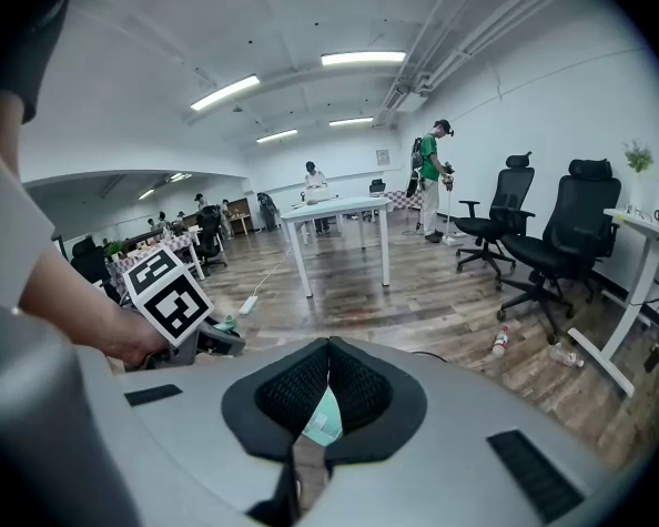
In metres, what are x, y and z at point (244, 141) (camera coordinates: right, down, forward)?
(-2.794, -3.959, 4.351)

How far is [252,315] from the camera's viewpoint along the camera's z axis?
4.394 feet

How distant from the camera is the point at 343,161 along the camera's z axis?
199.69 inches

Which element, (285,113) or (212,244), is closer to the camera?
(212,244)

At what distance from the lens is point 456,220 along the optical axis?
144.4cm

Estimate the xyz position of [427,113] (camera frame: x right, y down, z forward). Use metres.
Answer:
(2.368, -3.573, 2.796)

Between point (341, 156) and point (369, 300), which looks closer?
point (369, 300)

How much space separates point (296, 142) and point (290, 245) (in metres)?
4.00

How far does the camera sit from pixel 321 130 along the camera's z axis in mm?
4600

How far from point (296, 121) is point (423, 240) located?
4844 millimetres

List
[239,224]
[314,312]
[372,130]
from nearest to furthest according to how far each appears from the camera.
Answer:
[314,312] → [372,130] → [239,224]

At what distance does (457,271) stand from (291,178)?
18.385 feet

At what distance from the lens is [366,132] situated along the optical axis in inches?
181.47

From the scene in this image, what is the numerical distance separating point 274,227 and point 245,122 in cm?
340.7

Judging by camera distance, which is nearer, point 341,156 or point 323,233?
point 323,233

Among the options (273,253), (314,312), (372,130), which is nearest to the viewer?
(314,312)

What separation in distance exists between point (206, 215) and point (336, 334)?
8.489 ft

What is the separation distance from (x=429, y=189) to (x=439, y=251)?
0.92 m

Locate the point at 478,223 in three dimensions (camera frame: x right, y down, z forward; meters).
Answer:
(1.426, -0.366, 1.254)

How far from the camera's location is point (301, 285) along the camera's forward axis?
1.70 m

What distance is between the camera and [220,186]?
5.05 meters

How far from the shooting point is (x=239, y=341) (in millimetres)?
240

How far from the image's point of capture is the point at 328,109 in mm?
3577
